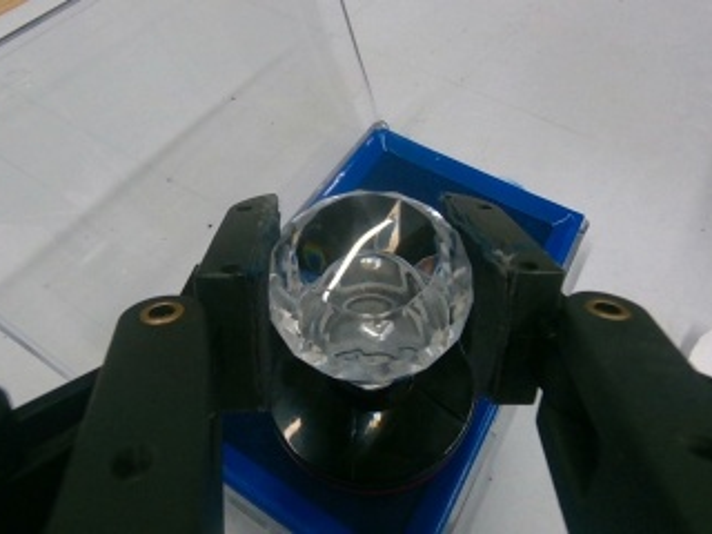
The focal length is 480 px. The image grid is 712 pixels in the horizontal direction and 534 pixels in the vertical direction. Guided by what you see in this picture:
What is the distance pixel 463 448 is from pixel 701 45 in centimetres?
25.8

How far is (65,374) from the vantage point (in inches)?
5.76

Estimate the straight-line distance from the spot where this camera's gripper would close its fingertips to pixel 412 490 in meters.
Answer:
0.063

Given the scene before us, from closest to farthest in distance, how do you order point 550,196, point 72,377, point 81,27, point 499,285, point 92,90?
point 499,285
point 72,377
point 550,196
point 92,90
point 81,27

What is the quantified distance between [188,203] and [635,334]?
15.9 cm

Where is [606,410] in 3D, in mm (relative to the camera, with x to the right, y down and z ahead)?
(31, 18, 62)

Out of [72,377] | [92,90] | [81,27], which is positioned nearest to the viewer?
[72,377]

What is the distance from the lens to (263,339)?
0.083m

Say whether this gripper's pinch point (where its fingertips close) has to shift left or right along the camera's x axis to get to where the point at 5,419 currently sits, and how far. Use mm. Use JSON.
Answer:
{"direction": "left", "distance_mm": 43}

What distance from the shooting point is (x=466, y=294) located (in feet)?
0.290

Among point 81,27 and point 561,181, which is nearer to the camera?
point 561,181

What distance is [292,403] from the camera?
103mm

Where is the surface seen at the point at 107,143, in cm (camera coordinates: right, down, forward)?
(-10.5, -5.2, 20.0)

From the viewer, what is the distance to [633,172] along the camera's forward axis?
0.206 meters

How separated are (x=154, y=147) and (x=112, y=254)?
2.15 inches

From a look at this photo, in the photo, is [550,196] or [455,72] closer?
[550,196]

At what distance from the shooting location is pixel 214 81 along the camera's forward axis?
0.224 m

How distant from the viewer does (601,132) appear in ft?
0.715

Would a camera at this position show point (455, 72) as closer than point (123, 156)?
No

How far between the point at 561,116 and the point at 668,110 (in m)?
0.052

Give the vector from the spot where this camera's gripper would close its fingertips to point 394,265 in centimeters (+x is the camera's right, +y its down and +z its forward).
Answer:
(0.7, 0.4, -2.0)

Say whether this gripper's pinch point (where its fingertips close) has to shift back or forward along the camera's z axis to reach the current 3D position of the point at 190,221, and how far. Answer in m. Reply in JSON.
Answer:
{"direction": "forward", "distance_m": 0.073}

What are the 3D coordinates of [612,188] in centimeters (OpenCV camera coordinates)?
(10.4, -3.2, 20.0)

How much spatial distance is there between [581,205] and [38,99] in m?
0.240

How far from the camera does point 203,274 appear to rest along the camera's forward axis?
0.253 feet

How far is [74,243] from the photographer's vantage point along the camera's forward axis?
0.173 meters

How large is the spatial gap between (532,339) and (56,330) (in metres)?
0.147
